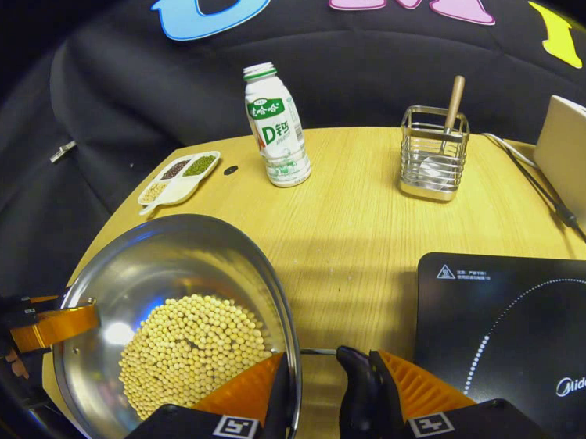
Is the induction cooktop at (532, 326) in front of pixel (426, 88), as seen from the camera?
yes
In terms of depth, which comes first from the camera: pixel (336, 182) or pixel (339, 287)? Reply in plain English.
Pixel (339, 287) is closer to the camera.
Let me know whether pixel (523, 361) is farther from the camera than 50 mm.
yes
